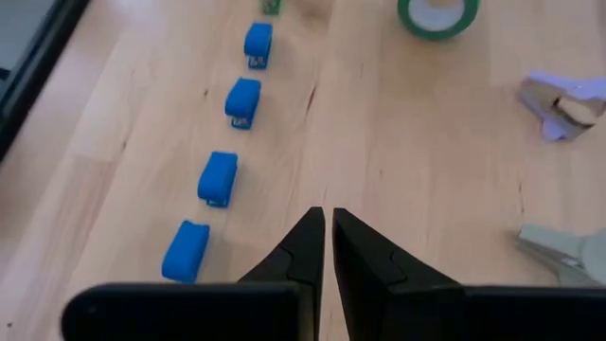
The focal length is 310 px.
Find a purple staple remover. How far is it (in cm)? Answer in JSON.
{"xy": [545, 88], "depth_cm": 22.8}
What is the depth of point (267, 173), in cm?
23.0
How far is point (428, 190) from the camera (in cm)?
22.3
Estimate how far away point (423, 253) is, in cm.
20.8
